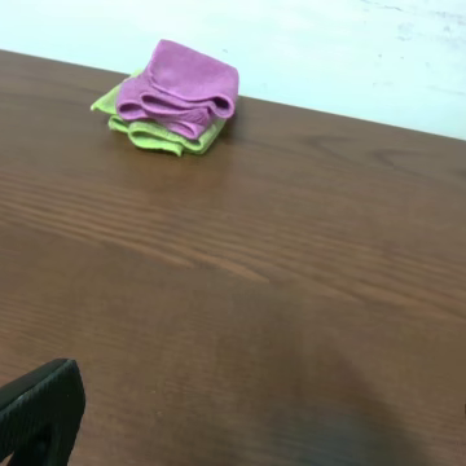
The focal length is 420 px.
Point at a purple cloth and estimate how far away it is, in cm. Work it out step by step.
Location: (181, 95)
Endpoints: (135, 77), (235, 105)
Size in the image = √((235 − 135)² + (105 − 77)²) = 104 px
Real size ≈ 11.0 cm
Distance from the camera = focal length × real size ÷ size in the image = 420 × 11.0 ÷ 104 = 44.4 cm
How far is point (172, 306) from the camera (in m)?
0.299
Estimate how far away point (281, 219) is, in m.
0.393
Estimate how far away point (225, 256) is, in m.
0.345
